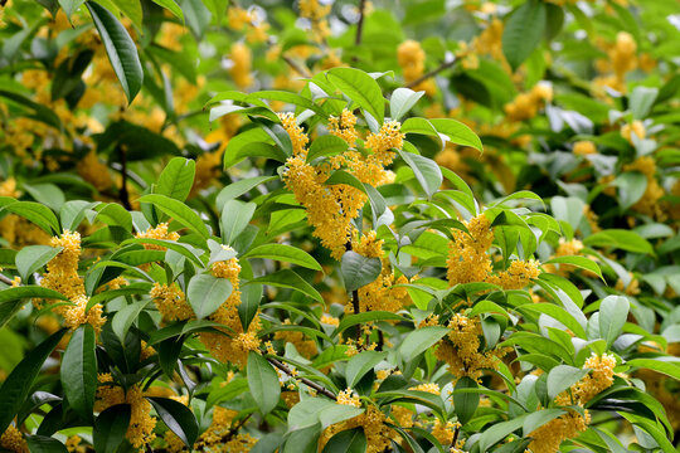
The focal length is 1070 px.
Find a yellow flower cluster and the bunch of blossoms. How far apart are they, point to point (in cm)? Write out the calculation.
Yellow flower cluster: at (232, 321), depth ~ 109.8 cm
Bunch of blossoms: at (469, 272), depth ~ 114.5 cm
Offset in the image plane ~ 25.2 cm
Depth offset = 114.5 - 109.8 = 4.7 cm
Straight-line distance = sqrt(offset in the image plane**2 + depth offset**2) = sqrt(25.2**2 + 4.7**2) = 25.6 cm
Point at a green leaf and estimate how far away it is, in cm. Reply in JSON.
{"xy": [81, 371], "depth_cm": 107.8}
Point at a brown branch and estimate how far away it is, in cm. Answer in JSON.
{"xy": [302, 379], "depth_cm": 113.3}
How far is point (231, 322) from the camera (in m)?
1.097
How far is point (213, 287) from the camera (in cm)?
104.0
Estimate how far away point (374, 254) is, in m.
1.158
